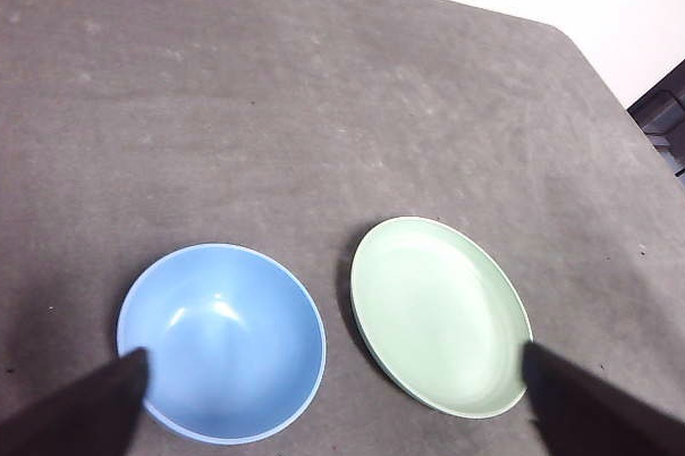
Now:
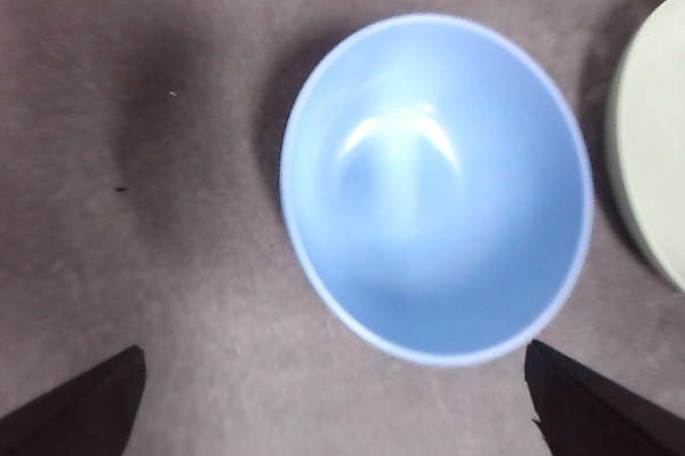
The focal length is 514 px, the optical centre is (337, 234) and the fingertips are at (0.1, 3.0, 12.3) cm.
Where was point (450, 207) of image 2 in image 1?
[246, 357]
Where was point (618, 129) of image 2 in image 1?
[355, 305]
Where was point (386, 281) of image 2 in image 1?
[204, 406]
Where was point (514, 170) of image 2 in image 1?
[284, 330]
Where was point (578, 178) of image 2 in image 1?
[319, 334]
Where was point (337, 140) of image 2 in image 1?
[163, 322]
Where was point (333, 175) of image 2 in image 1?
[162, 342]
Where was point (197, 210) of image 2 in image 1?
[65, 380]
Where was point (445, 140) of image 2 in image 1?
[237, 316]
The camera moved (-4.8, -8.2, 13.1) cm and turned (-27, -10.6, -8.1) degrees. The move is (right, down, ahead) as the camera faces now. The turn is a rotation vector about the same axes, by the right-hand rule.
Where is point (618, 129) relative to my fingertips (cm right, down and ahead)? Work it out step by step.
In image 1: (355, 305)
Lens distortion: small
With the camera's turn undone = (355, 305) rotated by (27, 10.6, 8.1) degrees = (464, 64)
Disparity in x = 464 - 618 = -154 px
Pixels from centre = 464 - 337 = 127 px
Depth = (focal length * move right - pixels from centre * move ahead) / disparity = (514 * (-4.8) - 127 * 13.1) / (-154) = (-2467.2 - 1663.7) / (-154) = -4130.9 / (-154) = 26.8 cm
Right of the camera ≈ 14.5 cm
Down from the camera ≈ -5.4 cm
Offset = (right, down, depth) - fingertips = (14.5, -5.4, 26.8) - (0.1, 3.0, 12.3) = (14.4, -8.4, 14.5) cm
Is that point where the fingertips would close? no
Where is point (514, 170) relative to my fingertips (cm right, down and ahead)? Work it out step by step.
In image 1: (284, 330)
Lens distortion: small
With the camera's turn undone = (284, 330) rotated by (27, 10.6, 8.1) degrees = (385, 81)
Disparity in x = 385 - 514 = -129 px
Pixels from centre = 385 - 337 = 48 px
Depth = (focal length * move right - pixels from centre * move ahead) / disparity = (514 * (-4.8) - 48 * 13.1) / (-129) = (-2467.2 - 628.8) / (-129) = -3096 / (-129) = 24.0 cm
Right of the camera = (x - centre x) * depth / focal length = (514 - 337) * 24.0 / 514 = 8.3 cm
Down from the camera = (y - centre y) * depth / focal length = (170 - 234) * 24.0 / 514 = -3.0 cm
Offset = (right, down, depth) - fingertips = (8.3, -3.0, 24.0) - (0.1, 3.0, 12.3) = (8.2, -6.0, 11.7) cm
Is that point where the fingertips would close? no
